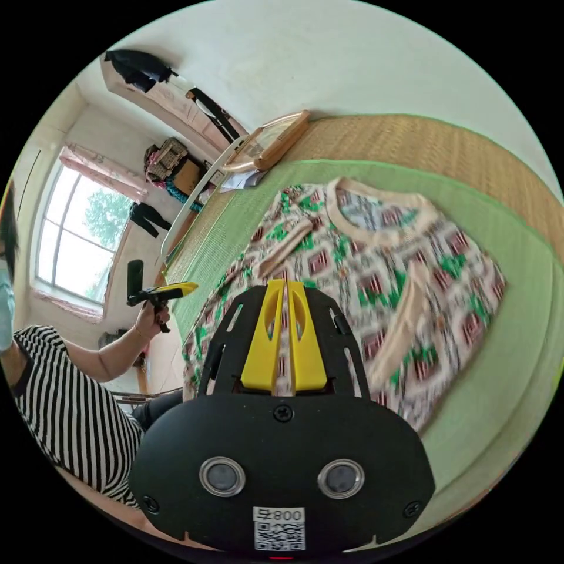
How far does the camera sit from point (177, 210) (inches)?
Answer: 104.9 inches
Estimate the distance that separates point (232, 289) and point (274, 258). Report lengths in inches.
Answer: 6.3 inches
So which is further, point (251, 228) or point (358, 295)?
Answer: point (251, 228)
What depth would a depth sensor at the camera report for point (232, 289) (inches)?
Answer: 17.6 inches
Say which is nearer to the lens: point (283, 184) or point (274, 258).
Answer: point (274, 258)
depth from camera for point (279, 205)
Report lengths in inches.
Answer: 16.7 inches
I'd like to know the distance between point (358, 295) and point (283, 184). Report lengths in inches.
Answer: 16.2 inches
